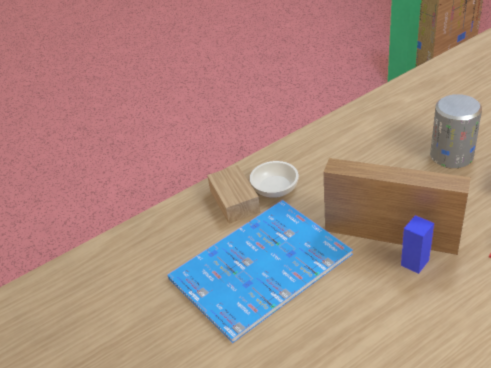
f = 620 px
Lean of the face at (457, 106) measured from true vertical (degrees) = 90
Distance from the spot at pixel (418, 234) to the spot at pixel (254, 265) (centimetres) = 24.8
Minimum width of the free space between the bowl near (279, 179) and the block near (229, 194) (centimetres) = 0.6
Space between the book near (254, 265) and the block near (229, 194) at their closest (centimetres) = 1.2
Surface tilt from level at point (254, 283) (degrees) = 0
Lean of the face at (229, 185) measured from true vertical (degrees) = 90
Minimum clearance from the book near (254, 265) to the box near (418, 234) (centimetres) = 7.4
